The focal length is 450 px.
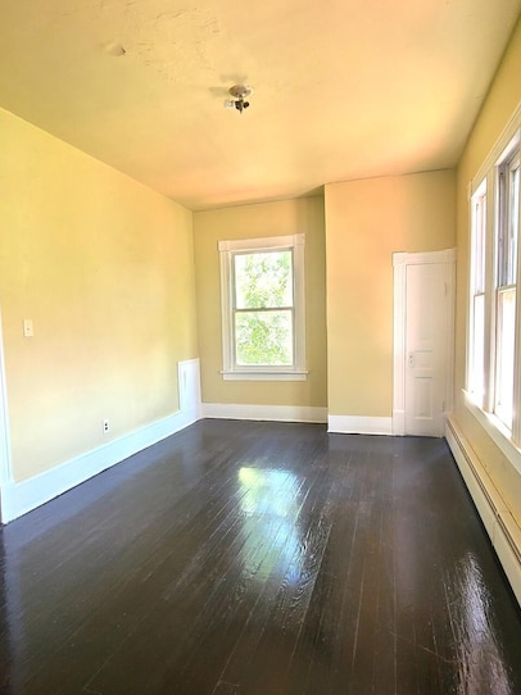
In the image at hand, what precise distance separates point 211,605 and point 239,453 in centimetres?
235

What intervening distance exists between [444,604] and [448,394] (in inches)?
119

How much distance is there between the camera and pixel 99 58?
2.38 meters

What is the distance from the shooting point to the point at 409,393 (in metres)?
4.86

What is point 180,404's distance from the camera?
17.7 feet

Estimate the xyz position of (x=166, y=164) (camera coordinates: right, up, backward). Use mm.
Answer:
(-863, 1651, -4076)

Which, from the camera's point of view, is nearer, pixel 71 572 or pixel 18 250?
pixel 71 572

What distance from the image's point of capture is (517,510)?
7.25 ft

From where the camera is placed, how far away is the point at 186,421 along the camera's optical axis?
18.1 feet

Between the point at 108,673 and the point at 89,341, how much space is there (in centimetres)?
265

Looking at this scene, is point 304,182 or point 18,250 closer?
point 18,250

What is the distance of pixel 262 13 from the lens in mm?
2119

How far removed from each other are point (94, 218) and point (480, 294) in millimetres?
3216

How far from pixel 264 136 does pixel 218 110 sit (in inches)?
21.7

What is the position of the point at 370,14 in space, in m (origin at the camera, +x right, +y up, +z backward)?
(0.51, 1.56, -2.16)

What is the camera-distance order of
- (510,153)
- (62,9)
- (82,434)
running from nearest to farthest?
1. (62,9)
2. (510,153)
3. (82,434)

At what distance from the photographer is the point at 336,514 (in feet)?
9.65

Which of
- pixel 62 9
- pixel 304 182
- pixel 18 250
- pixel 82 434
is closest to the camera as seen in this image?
pixel 62 9

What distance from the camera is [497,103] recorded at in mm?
2770

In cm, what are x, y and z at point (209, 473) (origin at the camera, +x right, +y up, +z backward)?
(-44, -109, -378)

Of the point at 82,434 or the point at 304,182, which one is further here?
the point at 304,182

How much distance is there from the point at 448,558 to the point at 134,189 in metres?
4.11

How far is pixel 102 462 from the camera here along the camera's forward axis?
3893mm
